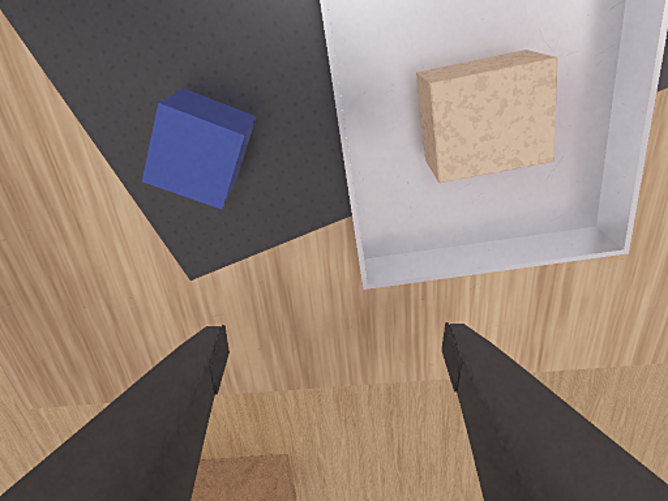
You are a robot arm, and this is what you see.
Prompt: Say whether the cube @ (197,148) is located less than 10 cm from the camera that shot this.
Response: no

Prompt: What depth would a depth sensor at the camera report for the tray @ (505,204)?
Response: 30.4 cm

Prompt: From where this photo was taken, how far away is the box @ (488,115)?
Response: 23.5 cm

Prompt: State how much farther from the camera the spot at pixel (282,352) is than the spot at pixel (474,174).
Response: 12.1 cm

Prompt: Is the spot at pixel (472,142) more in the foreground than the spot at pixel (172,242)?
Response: yes

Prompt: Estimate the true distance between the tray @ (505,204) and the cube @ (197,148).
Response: 19.7 cm

